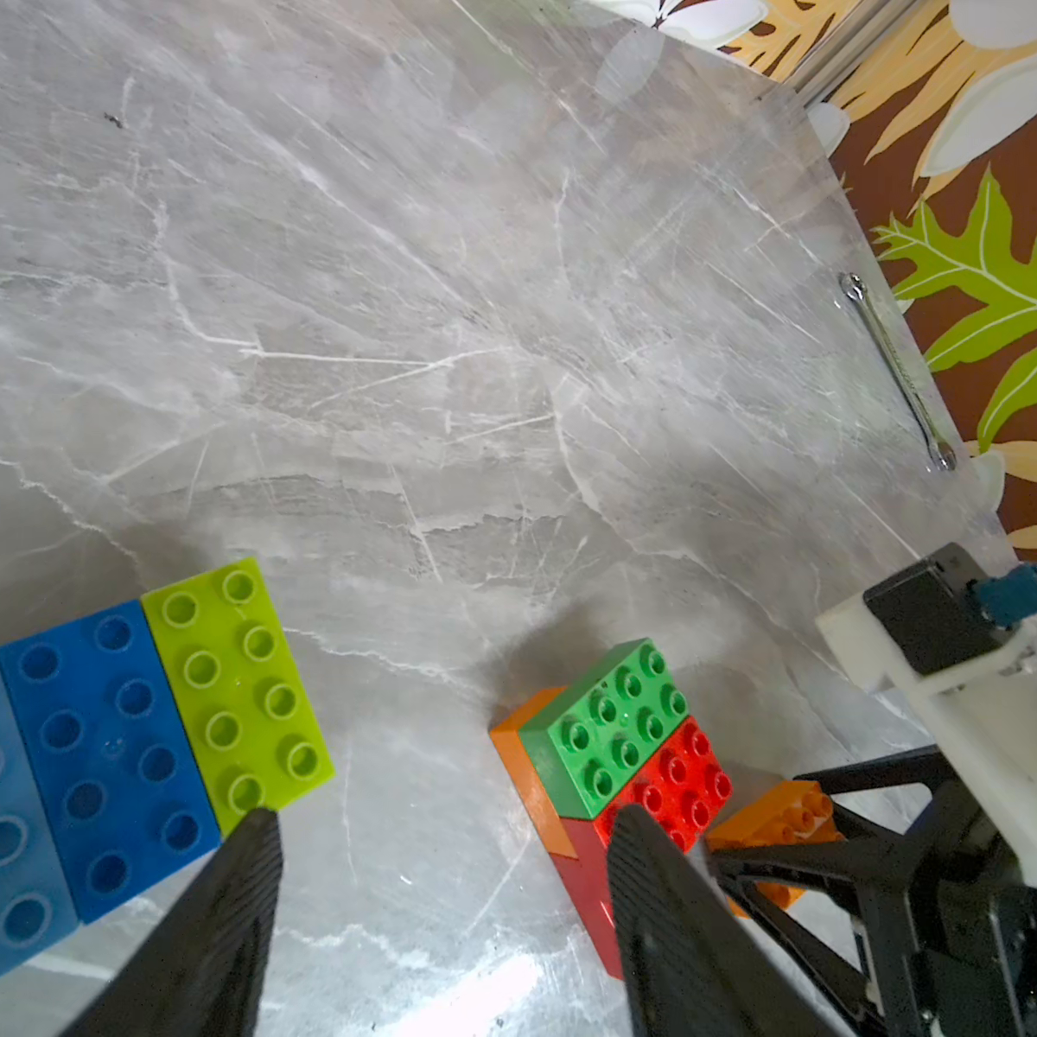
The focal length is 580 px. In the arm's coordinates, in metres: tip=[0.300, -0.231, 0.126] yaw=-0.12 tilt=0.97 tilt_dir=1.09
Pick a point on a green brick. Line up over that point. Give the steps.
Green brick: pixel (613, 719)
Where the gripper would land: (284, 814)
Gap right in the image ≈ 0.103 m
Gap up in the image ≈ 0.028 m
Image right, in the arm's axes = (cos(yaw), sin(yaw)) = (cos(-0.12), sin(-0.12)) = (0.993, -0.120)
Image up, in the arm's axes = (-sin(yaw), cos(yaw)) = (0.120, 0.993)
Move = gap right × image right + gap up × image up = 0.103 × (0.993, -0.120) + 0.028 × (0.120, 0.993) = (0.106, 0.015) m
New position = tip + move = (0.300, -0.231) + (0.106, 0.015) = (0.406, -0.216) m
Length of the move = √(0.106² + 0.015²) = 0.107 m
Lined up to begin with (within 0.02 m)? 0.107 ≥ 0.02, so no
